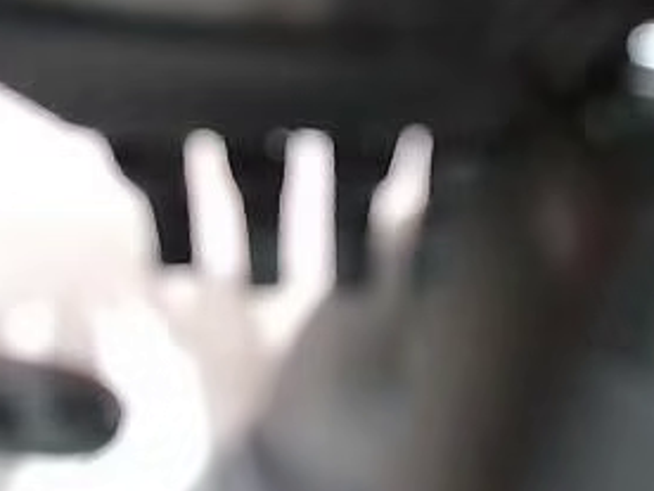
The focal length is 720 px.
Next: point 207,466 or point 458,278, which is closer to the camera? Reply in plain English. Of point 458,278 and point 207,466, the one nearer the lens is point 458,278.
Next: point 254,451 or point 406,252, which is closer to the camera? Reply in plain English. Of point 406,252 and point 254,451, the one nearer the lens is point 406,252.
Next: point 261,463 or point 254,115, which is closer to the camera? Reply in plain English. Of point 254,115 and point 261,463, the one nearer the lens is point 254,115.
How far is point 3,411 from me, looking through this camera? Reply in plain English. From where the picture was taken, point 3,411 is about 42.9 centimetres away.
